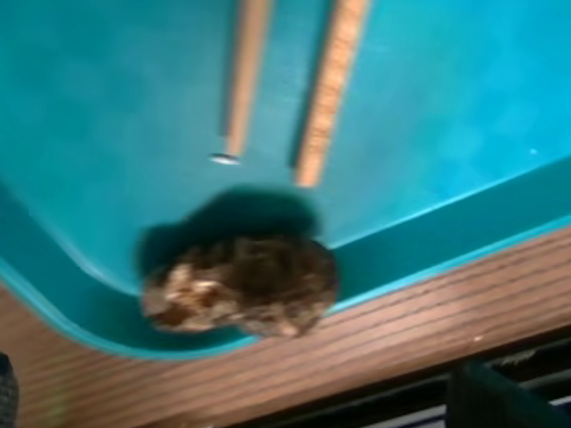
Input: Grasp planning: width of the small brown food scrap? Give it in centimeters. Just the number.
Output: 2.6
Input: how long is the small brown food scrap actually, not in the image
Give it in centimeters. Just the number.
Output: 5.9
